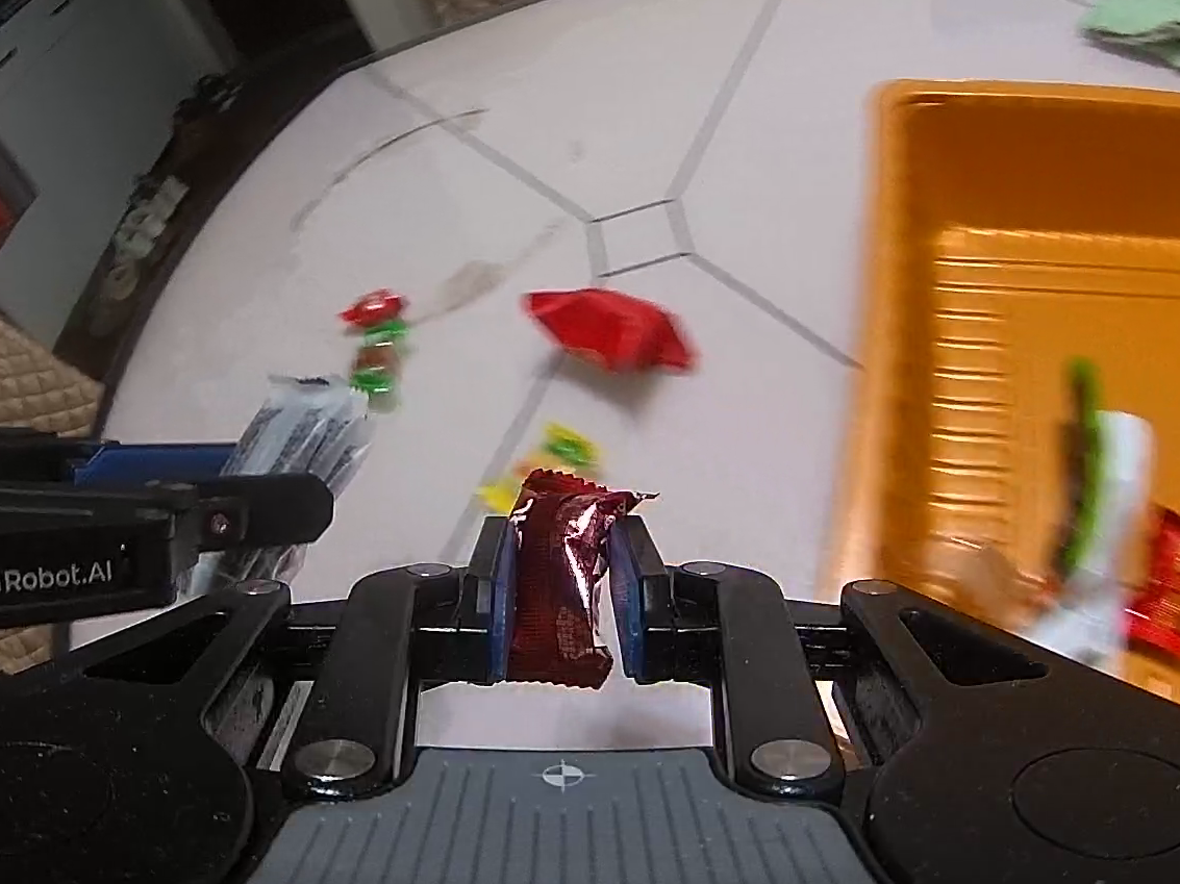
Q: Okay, and how long is the red packet? Tell me briefly.
A: Best guess, 3.1 inches.
Q: Which one is more in the foreground, the red packet or the orange basket? Tell me briefly.
A: The orange basket sits closer.
Q: For a two-finger grasp, how wide is the red packet? Tell me briefly.
A: Something like 1.3 inches.
Q: how far away is the green cloth @ (1179,20) from the orange basket @ (908,254)
Tell me briefly.
A: About 12.2 inches.
